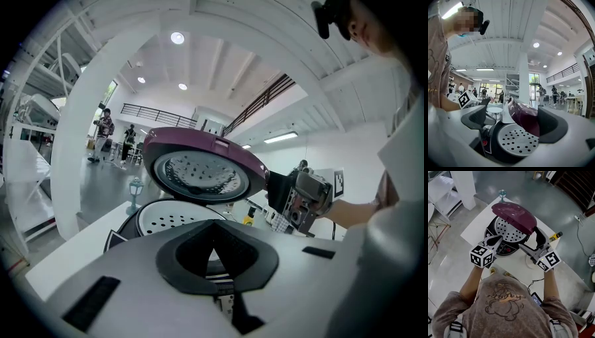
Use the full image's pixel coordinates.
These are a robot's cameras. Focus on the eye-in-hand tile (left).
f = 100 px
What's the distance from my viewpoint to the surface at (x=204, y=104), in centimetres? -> I'd estimate 621.0cm.
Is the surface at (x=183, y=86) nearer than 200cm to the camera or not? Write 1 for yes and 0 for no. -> 0
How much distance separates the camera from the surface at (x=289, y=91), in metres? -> Roughly 1.441m from the viewpoint.
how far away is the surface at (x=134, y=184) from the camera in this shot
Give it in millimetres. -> I'd estimate 413mm.
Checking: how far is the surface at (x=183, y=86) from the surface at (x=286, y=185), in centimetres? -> I'd say 698.2cm.
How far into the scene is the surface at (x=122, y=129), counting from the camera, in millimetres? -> The camera is 5387mm from the surface at (x=122, y=129).
